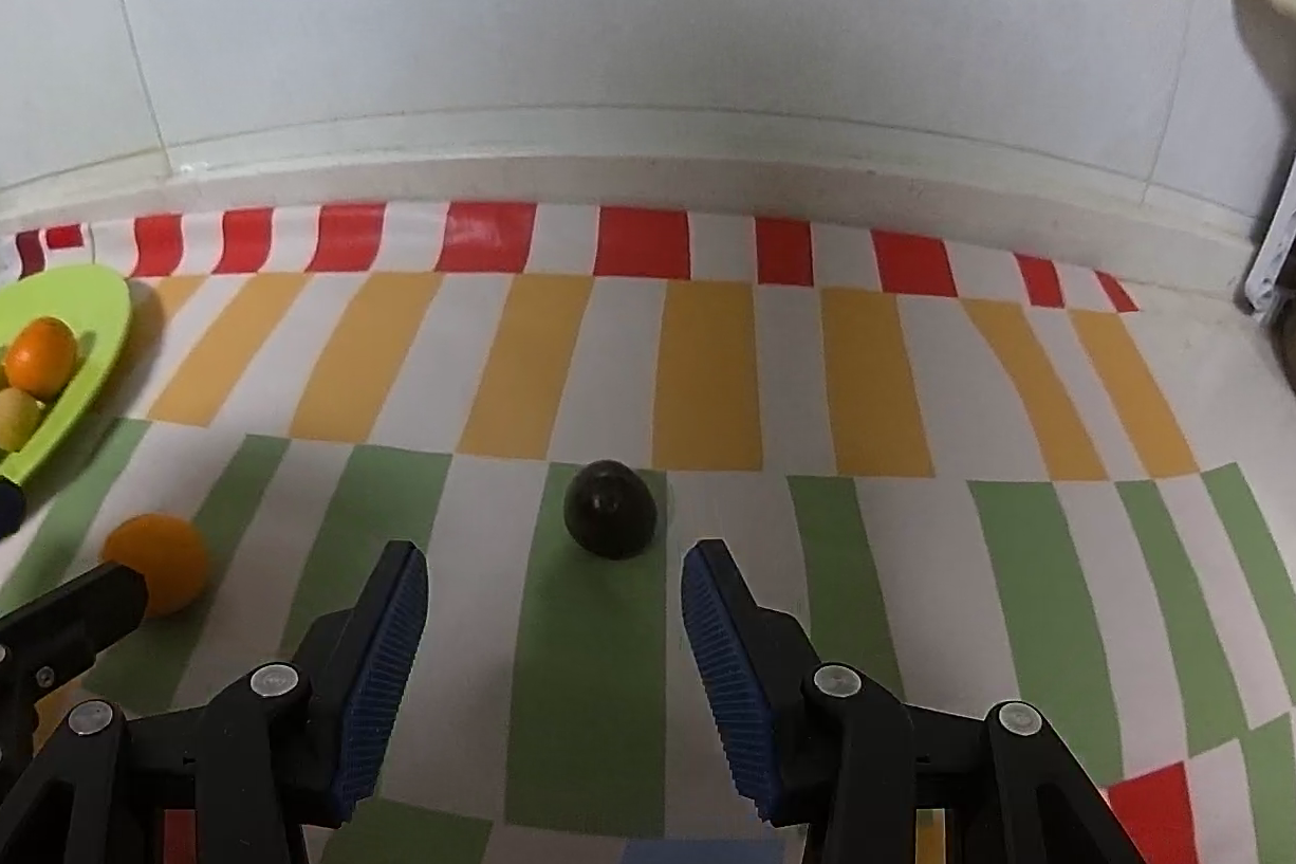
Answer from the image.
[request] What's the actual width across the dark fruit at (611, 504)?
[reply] Approx. 2.8 cm.
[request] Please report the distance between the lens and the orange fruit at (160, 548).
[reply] Approx. 16.1 cm.
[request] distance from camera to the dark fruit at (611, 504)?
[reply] Approx. 17.3 cm.
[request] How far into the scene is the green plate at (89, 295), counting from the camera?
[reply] Approx. 28.7 cm.
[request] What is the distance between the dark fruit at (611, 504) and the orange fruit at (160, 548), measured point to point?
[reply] Approx. 13.2 cm.
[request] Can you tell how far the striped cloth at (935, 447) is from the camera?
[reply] Approx. 20.4 cm.
